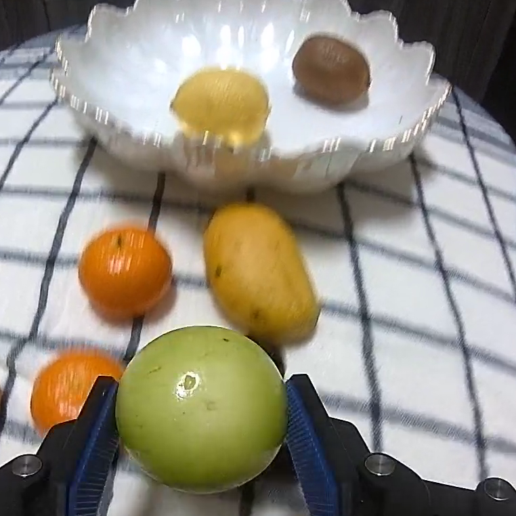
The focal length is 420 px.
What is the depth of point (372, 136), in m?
0.272
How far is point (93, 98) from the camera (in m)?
0.273
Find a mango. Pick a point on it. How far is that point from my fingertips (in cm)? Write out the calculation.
Where the fingertips would meet: pixel (204, 391), depth ≈ 12.9 cm
Mango: pixel (260, 277), depth ≈ 18.8 cm
Forward = object depth - fingertip depth = 18.8 - 12.9 = 5.9 cm
Right of the fingertips ≈ 2.6 cm
Down from the fingertips ≈ -3.6 cm
Total distance = √(forward² + right² + down²) = √(5.9² + 2.6² + (-3.6)²) = 7.4 cm
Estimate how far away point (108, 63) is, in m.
0.300
